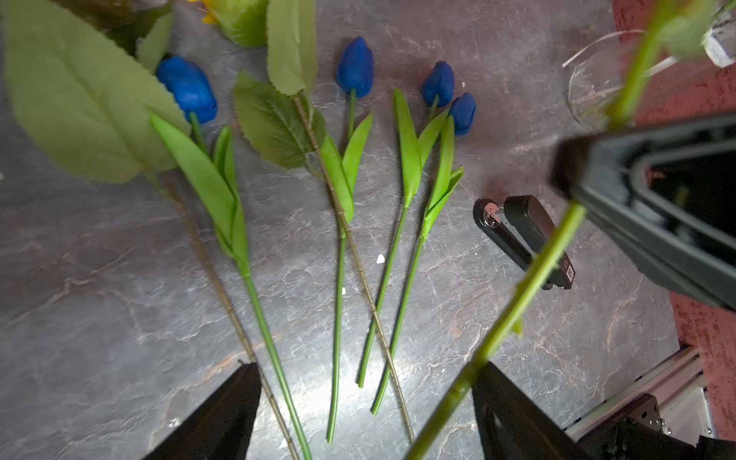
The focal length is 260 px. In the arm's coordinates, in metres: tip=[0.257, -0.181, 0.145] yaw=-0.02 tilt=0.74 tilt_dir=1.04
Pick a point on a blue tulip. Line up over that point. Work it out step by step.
Blue tulip: pixel (182, 77)
Spot straight below the gripper: (300, 317)
Gap right in the picture ≈ -0.090 m
Gap up in the picture ≈ 0.159 m
Picture right, in the arm's axes = (cos(yaw), sin(yaw)) = (cos(-0.02), sin(-0.02)) = (1.000, -0.020)
Picture up, in the arm's axes = (-sin(yaw), cos(yaw)) = (0.020, 1.000)
Move = gap right * picture right + gap up * picture up = -0.090 * (1.000, -0.020) + 0.159 * (0.020, 1.000) = (-0.087, 0.161) m
Target = tip + move = (0.257, -0.181) + (-0.087, 0.161) = (0.170, -0.020) m
Length of the move = sqrt((-0.087)^2 + 0.161^2) = 0.183 m
Already lined up (within 0.02 m)? 0.183 >= 0.02, so no
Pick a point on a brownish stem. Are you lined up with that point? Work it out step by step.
Brownish stem: pixel (170, 183)
Spot straight below the gripper: (300, 317)
Gap right in the picture ≈ -0.099 m
Gap up in the picture ≈ 0.097 m
Picture right, in the arm's axes = (cos(yaw), sin(yaw)) = (cos(-0.02), sin(-0.02)) = (1.000, -0.020)
Picture up, in the arm's axes = (-sin(yaw), cos(yaw)) = (0.020, 1.000)
Move = gap right * picture right + gap up * picture up = -0.099 * (1.000, -0.020) + 0.097 * (0.020, 1.000) = (-0.097, 0.099) m
Target = tip + move = (0.257, -0.181) + (-0.097, 0.099) = (0.160, -0.082) m
Length of the move = sqrt((-0.097)^2 + 0.099^2) = 0.139 m
Lined up (within 0.02 m)? 0.139 >= 0.02, so no
